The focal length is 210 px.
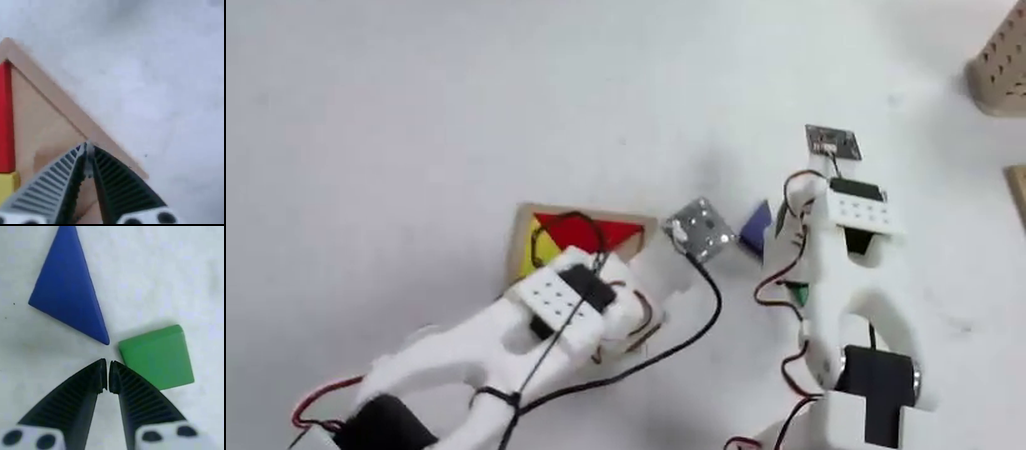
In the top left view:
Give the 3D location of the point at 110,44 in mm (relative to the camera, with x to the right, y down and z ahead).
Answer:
(-1, -41, 127)

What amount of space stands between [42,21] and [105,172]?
97 millimetres

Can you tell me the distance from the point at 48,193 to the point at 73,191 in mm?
13

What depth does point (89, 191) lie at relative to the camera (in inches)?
5.25

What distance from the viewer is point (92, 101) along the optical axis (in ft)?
0.428

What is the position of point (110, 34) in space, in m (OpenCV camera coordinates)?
(-0.001, -0.047, 0.127)

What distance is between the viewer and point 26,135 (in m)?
0.131

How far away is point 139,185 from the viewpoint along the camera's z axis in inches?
3.62

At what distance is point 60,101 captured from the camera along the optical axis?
123 millimetres

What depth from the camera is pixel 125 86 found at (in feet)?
0.424

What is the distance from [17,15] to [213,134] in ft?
0.458

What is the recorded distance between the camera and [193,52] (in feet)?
0.416

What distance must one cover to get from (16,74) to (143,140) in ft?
0.291

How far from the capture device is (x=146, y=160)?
133 millimetres

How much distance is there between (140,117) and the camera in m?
0.131

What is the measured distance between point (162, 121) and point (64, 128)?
60 millimetres

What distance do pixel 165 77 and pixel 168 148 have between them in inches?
1.72

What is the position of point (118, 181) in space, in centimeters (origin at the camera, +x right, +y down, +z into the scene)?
(0.3, 3.1, 9.5)
